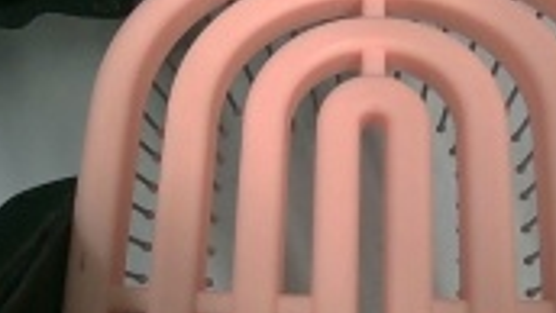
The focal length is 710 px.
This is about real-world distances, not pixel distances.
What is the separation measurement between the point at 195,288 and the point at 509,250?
35mm

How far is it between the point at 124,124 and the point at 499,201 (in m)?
0.044

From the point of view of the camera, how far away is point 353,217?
0.253 feet

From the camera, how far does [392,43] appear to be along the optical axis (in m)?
0.081

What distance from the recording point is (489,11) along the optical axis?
0.082 meters

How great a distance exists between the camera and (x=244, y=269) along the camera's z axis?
0.251 feet

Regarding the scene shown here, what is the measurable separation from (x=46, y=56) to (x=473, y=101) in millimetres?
103

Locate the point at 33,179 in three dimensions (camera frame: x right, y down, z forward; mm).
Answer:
(-52, 5, 151)

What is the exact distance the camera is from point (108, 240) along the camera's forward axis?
0.082m

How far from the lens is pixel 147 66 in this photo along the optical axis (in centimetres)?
8.6

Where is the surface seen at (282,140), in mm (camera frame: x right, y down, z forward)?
(1, -2, 80)

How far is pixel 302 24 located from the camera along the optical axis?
8.6 cm

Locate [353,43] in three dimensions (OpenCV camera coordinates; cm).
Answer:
(0.9, -1.3, 8.1)

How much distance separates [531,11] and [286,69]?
0.031m

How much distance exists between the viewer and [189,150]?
8.1 centimetres

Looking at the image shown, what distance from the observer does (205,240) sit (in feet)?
0.263
